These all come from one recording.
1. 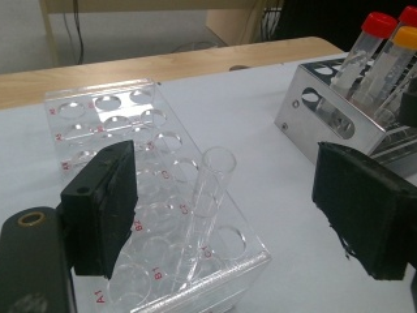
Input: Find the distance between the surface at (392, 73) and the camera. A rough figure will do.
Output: Around 237mm.
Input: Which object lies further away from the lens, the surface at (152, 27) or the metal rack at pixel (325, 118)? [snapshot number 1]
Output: The surface at (152, 27).
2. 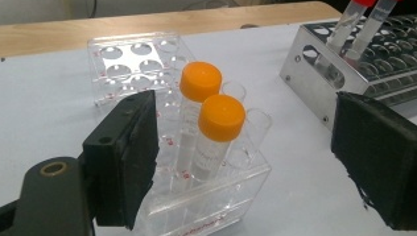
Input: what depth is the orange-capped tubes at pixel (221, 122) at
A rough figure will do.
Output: Around 125mm.
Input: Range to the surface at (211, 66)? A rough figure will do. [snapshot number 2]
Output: Around 149mm.
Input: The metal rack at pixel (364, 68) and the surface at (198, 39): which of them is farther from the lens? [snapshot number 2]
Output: The surface at (198, 39).
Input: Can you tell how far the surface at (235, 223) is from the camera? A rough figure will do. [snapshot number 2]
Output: Around 222mm.
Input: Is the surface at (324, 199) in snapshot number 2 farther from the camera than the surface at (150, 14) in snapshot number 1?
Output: No.
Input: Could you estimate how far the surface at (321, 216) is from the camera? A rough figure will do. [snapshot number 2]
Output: Around 237mm.
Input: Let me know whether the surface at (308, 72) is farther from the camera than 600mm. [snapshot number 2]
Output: No.
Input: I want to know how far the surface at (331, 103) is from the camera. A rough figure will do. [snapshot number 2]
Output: Around 299mm.
